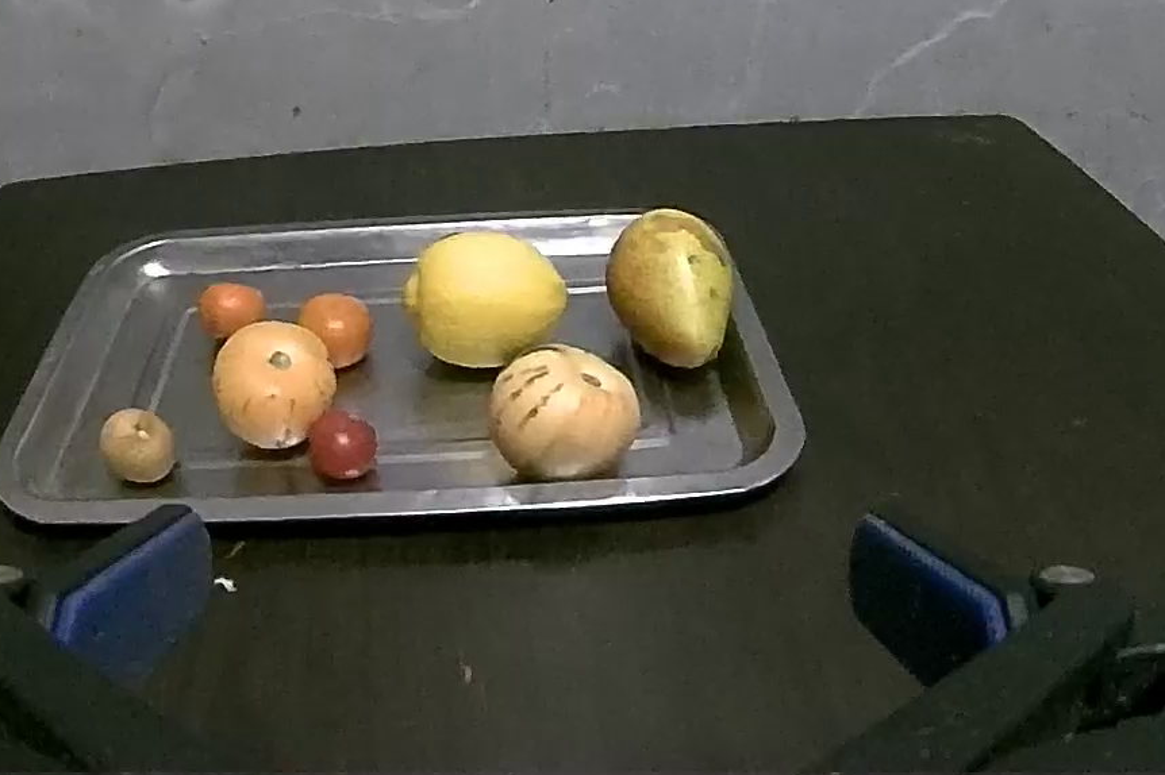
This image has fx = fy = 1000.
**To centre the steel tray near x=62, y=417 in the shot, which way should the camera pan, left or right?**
Left.

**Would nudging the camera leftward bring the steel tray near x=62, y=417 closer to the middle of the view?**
Yes.

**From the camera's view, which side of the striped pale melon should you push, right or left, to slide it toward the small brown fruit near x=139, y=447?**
Right.

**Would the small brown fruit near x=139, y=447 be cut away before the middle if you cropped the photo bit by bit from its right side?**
No.

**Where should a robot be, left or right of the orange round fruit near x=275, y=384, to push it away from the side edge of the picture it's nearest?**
Left.

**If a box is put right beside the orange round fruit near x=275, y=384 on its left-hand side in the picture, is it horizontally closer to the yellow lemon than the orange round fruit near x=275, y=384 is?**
No.

